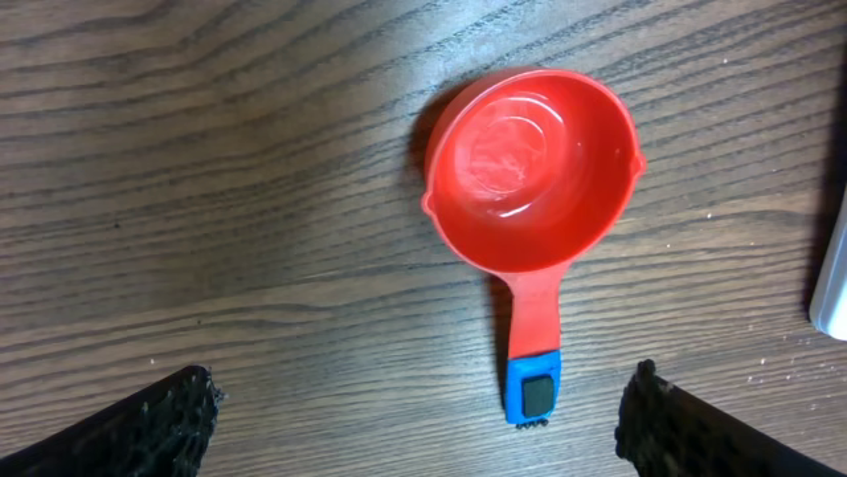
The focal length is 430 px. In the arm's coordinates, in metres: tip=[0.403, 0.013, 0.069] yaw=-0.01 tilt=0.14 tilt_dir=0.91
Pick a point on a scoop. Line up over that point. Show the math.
Scoop: at (536, 164)
Where the gripper would land: (405, 260)
Error right in the picture ~ 0.046 m
Error up in the picture ~ 0.038 m
Picture right, in the arm's axes = (cos(yaw), sin(yaw)) = (cos(-0.01), sin(-0.01)) = (1.000, -0.010)
Picture up, in the arm's axes = (-sin(yaw), cos(yaw)) = (0.010, 1.000)
Move = error right * picture right + error up * picture up = 0.046 * (1.000, -0.010) + 0.038 * (0.010, 1.000) = (0.046, 0.038) m
New position = tip + move = (0.403, 0.013) + (0.046, 0.038) = (0.449, 0.051) m
Distance to move = sqrt(0.046**2 + 0.038**2) = 0.060 m
Lined up before moving (within 0.02 m)? 0.060 >= 0.02, so no
